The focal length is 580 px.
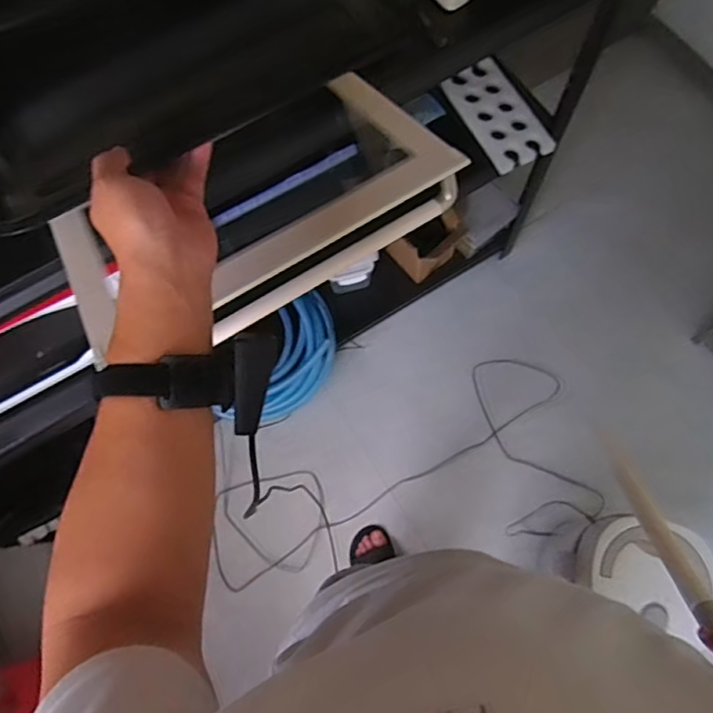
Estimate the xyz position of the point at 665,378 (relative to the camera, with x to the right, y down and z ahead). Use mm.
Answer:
(816, 56, 1530)

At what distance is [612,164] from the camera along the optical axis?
1.674 metres

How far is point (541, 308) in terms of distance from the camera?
1584 millimetres

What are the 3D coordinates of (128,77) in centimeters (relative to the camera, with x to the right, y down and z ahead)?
(-24.5, -30.0, 61.5)

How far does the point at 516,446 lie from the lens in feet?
5.020

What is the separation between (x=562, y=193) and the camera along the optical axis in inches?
61.90

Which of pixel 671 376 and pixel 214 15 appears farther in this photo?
pixel 671 376

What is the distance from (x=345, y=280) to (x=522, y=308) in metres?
0.503

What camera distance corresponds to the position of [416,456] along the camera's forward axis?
5.040 feet

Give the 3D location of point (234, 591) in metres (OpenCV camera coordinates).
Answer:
(-0.287, 0.553, 1.395)

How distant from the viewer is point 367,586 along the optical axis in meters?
0.545

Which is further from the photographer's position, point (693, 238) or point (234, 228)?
point (693, 238)

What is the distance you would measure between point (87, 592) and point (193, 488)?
82 millimetres

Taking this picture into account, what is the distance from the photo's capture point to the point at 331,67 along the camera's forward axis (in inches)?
25.70

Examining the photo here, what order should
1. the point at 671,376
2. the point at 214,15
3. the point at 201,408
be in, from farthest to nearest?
the point at 671,376, the point at 214,15, the point at 201,408

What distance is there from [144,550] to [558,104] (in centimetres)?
110.1

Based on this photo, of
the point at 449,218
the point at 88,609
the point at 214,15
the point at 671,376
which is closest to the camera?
the point at 88,609

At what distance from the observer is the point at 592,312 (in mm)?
1572

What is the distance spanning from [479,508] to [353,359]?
0.491 meters

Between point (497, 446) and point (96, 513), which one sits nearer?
point (96, 513)

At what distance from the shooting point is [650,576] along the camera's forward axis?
105.8 cm

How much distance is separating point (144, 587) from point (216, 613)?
113.9cm

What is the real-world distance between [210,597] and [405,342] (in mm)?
784
